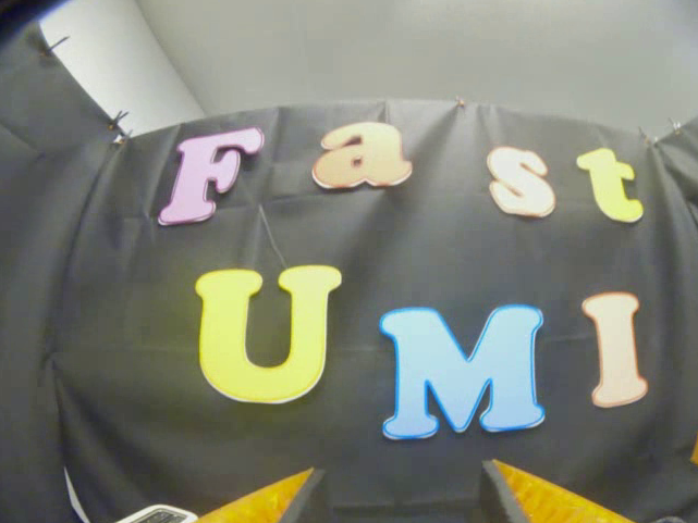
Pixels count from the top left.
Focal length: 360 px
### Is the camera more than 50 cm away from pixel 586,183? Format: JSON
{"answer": true}

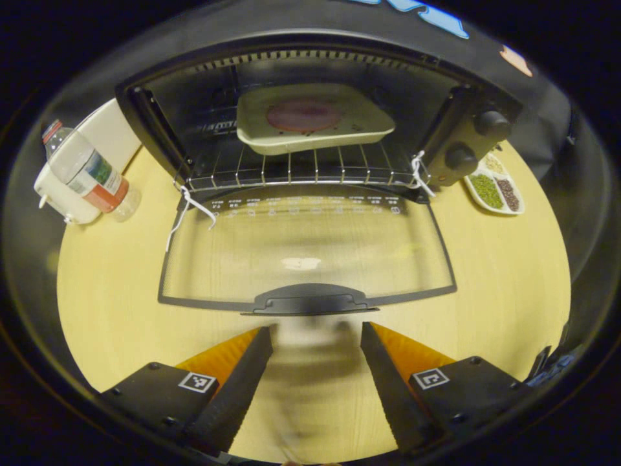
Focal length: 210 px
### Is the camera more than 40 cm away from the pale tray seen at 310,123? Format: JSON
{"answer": false}

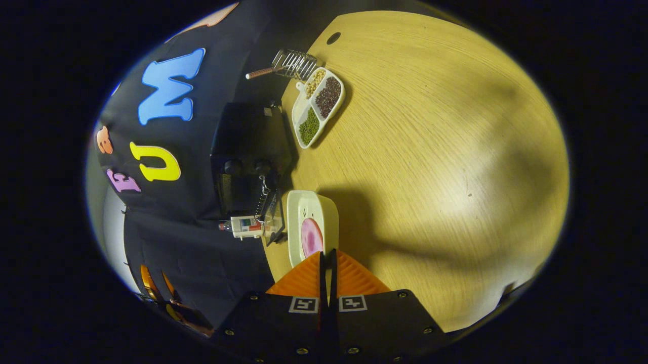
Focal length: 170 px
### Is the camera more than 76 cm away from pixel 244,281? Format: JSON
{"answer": true}

